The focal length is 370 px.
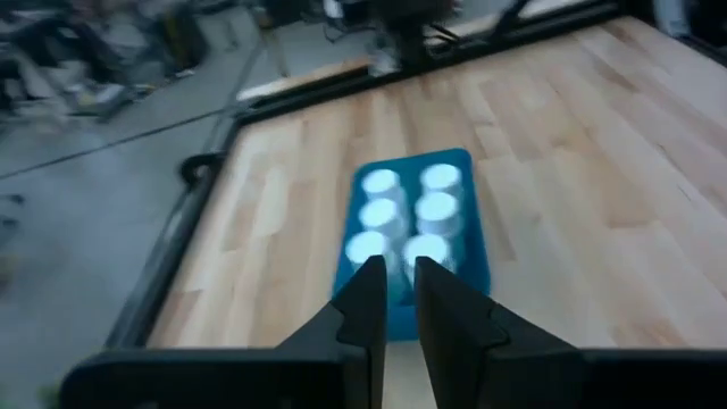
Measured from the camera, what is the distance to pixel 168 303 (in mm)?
438

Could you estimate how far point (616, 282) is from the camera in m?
0.31

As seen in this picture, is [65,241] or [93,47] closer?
[65,241]

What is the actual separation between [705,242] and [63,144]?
4778mm

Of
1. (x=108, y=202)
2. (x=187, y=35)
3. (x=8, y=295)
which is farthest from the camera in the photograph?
(x=187, y=35)

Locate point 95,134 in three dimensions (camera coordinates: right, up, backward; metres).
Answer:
(-2.704, 0.736, -3.634)

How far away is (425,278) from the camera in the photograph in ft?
0.29

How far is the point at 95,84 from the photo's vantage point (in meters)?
3.54

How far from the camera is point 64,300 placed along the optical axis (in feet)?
6.58

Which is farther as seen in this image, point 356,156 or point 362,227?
point 356,156

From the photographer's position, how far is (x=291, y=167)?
0.57 meters

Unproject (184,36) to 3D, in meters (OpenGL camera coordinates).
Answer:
(-1.883, 1.772, -3.768)

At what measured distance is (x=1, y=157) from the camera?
12.398 feet

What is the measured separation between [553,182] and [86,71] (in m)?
4.36

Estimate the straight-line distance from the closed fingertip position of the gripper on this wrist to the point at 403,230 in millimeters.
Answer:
247

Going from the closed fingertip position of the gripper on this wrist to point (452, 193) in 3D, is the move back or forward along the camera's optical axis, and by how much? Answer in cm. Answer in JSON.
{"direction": "forward", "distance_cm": 23.6}

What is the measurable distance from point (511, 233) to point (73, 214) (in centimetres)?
325.4

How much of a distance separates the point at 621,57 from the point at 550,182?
0.29 meters

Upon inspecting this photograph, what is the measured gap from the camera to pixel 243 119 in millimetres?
716

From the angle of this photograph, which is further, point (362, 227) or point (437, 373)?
point (362, 227)

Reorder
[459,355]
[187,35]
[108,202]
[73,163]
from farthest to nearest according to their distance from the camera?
1. [187,35]
2. [73,163]
3. [108,202]
4. [459,355]

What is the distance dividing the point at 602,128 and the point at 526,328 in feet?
1.54

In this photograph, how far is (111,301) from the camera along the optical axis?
1.90 meters

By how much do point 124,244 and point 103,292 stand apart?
14.25 inches

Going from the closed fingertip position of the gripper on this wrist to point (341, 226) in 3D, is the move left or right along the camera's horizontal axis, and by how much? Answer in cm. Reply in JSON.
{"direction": "left", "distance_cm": 4.1}

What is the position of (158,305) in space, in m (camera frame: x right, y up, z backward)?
(-0.247, -0.115, -0.433)

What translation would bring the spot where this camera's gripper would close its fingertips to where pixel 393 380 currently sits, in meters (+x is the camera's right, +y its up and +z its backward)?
(0.012, -0.123, -0.194)
